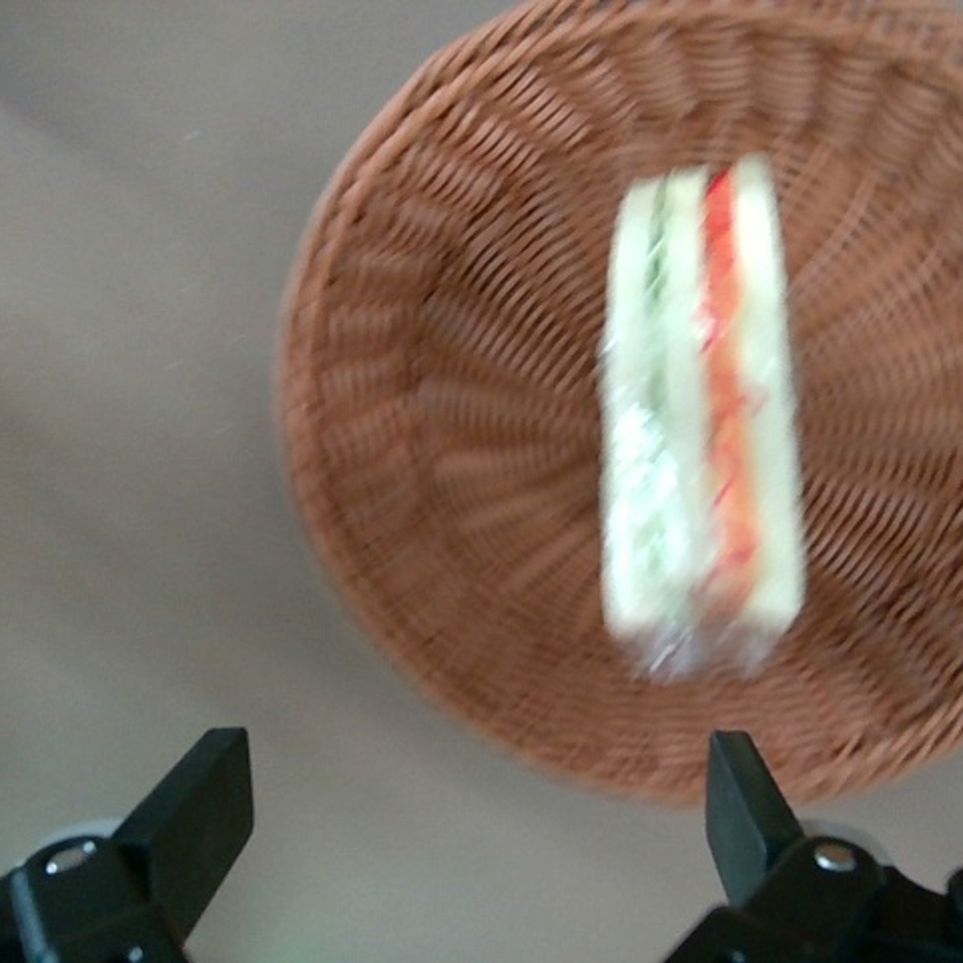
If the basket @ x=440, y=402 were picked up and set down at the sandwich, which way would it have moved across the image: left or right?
Right.
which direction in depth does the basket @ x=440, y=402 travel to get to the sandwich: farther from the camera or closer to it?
Closer.
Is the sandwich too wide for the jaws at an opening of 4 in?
Nope.
